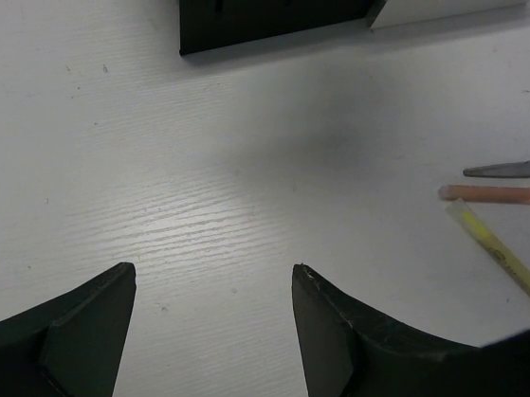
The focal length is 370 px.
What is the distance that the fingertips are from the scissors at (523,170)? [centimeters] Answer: 34.1
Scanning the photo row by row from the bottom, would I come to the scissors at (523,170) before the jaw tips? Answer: no
